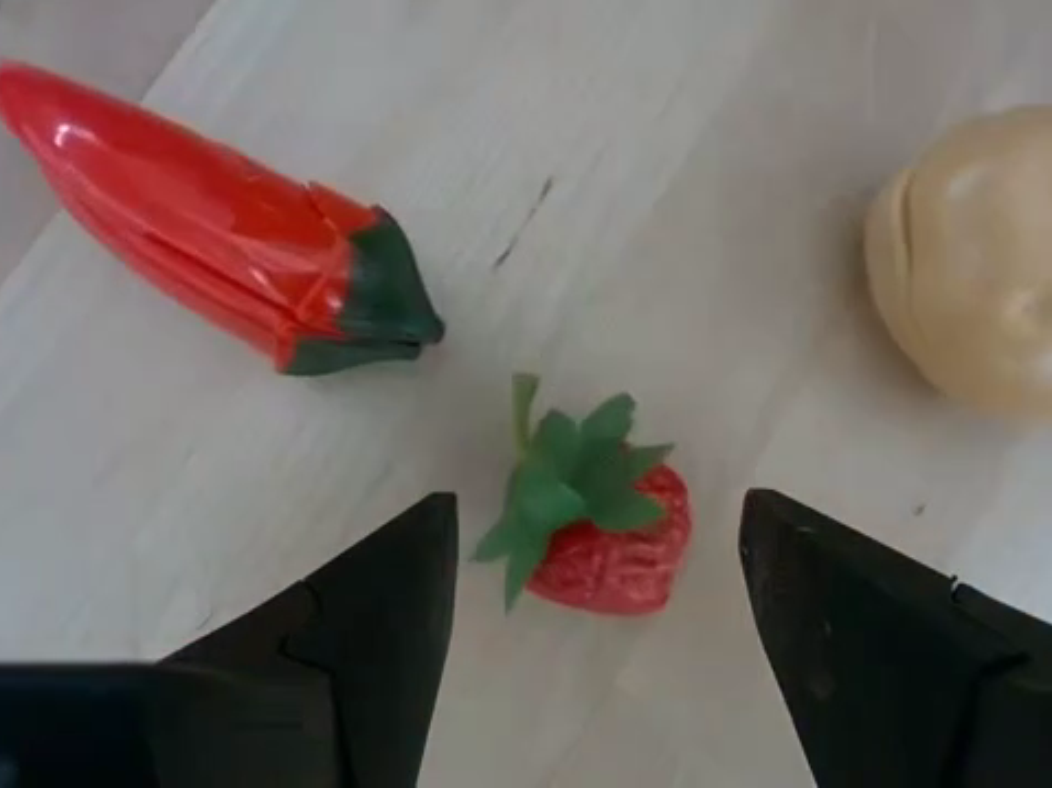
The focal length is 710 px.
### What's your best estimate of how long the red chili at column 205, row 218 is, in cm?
My estimate is 6.5 cm.

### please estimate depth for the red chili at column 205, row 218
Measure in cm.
Looks like 10.5 cm.

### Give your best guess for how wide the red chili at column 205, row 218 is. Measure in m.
Best guess: 0.025 m.

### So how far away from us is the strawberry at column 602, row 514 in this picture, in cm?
Roughly 11.0 cm.

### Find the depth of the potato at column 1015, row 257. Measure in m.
The depth is 0.115 m.

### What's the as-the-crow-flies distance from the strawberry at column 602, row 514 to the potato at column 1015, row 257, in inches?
Best guess: 3.2 in.

